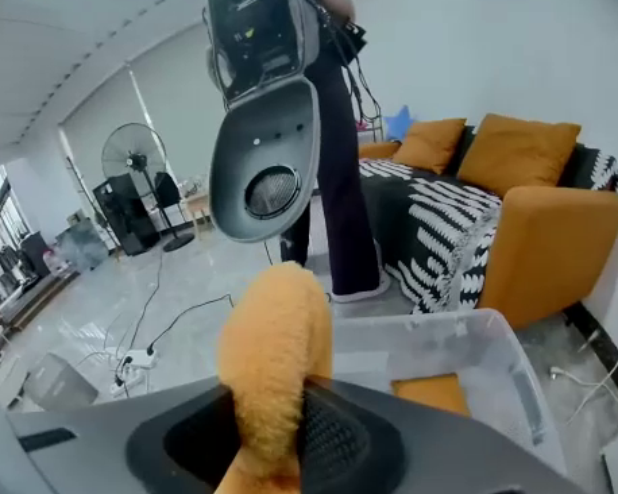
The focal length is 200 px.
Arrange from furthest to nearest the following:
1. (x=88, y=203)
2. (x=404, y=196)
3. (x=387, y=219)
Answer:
(x=88, y=203)
(x=387, y=219)
(x=404, y=196)

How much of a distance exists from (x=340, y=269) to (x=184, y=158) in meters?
2.631

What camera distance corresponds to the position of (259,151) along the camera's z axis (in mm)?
570

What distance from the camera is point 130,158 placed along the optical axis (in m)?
1.520

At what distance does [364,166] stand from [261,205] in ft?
4.229

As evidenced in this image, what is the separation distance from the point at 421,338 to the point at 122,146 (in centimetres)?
264.9

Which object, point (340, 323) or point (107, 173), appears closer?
point (340, 323)

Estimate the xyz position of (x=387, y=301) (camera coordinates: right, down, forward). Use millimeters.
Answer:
(347, 228, 856)

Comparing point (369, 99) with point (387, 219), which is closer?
point (387, 219)

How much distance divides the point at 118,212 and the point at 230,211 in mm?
2503

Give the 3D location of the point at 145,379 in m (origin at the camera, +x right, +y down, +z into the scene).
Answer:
(-0.692, 0.563, 0.582)

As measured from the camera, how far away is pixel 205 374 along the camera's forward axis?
622 mm

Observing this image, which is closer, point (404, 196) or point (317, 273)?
point (404, 196)

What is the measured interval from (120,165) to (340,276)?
2.381 m

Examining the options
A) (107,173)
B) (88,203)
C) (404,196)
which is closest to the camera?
(404,196)

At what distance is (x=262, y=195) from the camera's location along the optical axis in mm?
537

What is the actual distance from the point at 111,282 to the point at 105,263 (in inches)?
47.44

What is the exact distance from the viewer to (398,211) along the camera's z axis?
0.881 metres

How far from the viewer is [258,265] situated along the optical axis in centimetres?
130.3

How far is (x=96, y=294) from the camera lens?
138.4 cm

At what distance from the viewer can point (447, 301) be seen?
492mm

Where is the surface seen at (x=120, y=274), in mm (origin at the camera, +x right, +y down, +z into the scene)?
(-2087, 250, 1679)

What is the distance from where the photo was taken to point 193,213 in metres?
1.915
